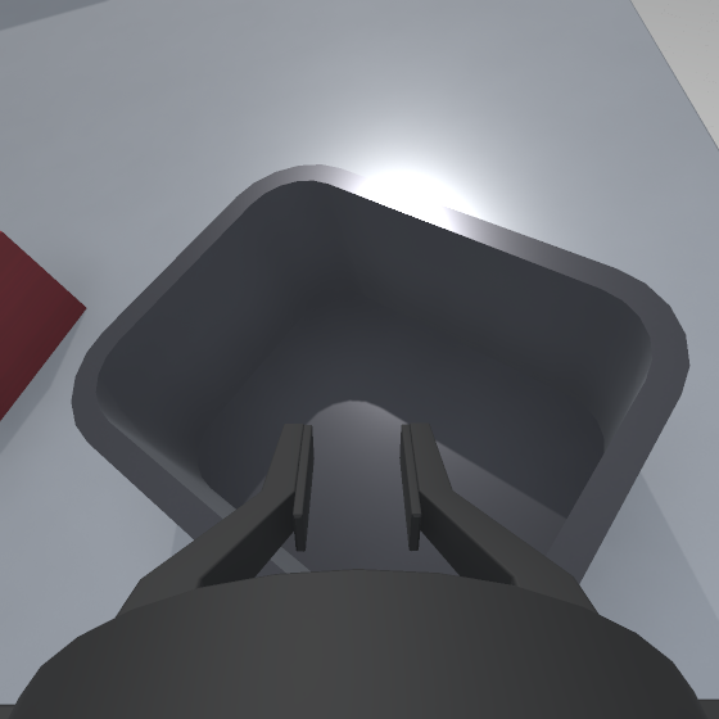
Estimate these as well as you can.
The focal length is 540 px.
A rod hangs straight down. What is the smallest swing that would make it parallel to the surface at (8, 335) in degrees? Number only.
0
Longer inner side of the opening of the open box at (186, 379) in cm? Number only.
12.9
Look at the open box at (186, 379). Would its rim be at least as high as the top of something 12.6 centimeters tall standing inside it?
no
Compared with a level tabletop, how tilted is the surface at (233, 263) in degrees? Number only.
90
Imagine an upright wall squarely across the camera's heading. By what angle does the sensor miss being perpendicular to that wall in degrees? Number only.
32
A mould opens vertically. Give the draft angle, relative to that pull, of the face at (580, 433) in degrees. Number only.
90
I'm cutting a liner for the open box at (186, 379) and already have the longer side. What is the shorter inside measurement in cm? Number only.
9.9
